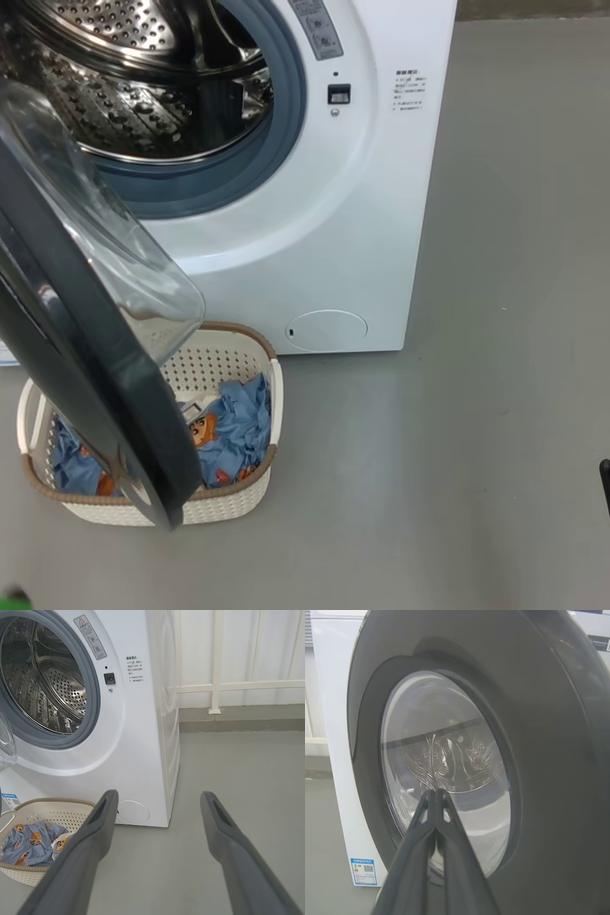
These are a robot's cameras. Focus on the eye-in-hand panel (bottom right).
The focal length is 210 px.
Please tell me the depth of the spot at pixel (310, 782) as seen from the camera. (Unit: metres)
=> 1.127 m
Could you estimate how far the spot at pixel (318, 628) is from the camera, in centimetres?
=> 35.1 cm
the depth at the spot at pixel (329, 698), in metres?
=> 0.398 m
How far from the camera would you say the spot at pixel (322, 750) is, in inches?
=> 47.4 in
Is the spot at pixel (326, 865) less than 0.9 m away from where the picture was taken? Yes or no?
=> Yes
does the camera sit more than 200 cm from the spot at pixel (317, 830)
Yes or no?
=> No
